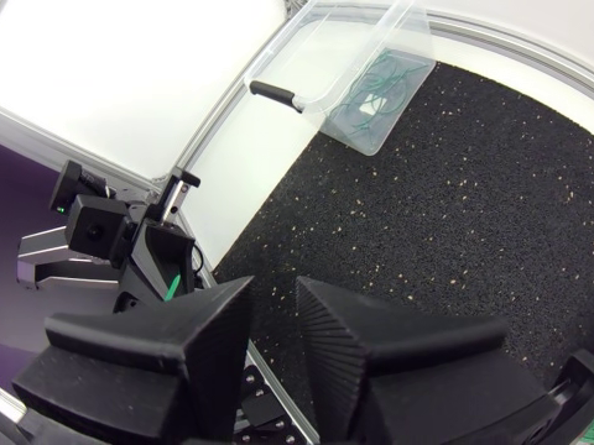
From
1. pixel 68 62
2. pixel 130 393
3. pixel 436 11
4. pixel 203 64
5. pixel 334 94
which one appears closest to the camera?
pixel 130 393

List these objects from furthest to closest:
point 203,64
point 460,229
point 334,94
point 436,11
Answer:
point 203,64, point 436,11, point 460,229, point 334,94

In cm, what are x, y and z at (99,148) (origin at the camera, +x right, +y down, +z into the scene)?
(-53.4, -19.6, 60.8)

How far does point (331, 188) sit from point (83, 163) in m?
0.62

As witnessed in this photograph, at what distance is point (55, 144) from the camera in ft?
1.58

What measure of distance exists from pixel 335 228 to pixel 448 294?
19.6cm

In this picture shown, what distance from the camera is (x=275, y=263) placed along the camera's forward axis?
476 mm

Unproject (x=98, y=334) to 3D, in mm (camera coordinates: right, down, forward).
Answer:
(-32, 19, 35)

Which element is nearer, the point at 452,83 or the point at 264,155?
the point at 452,83

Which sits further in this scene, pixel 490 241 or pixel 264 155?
pixel 264 155

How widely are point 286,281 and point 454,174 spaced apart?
0.996ft

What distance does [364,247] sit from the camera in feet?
1.29

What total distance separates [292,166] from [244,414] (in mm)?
427

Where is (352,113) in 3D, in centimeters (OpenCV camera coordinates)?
(7.2, -13.9, 33.7)

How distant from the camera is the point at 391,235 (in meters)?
0.37

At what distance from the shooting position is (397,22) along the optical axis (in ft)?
0.85

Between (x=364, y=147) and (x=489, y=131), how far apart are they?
197 mm

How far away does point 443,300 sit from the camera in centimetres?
30.6

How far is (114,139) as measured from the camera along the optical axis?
622mm

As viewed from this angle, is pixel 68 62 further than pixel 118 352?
Yes

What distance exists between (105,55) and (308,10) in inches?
19.97

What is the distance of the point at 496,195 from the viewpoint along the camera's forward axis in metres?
0.30

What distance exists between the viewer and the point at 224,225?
1.956 ft
